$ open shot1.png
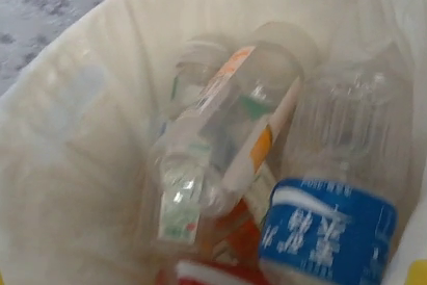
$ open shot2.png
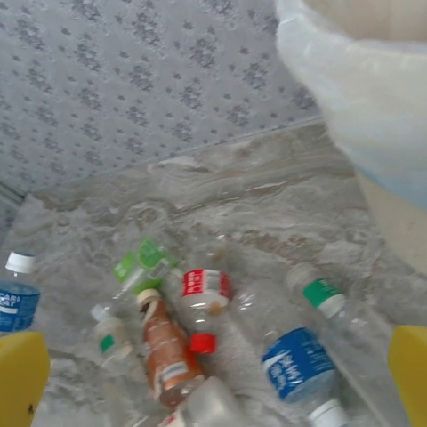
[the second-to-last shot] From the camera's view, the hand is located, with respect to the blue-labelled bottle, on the left.
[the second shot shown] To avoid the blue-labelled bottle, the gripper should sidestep right.
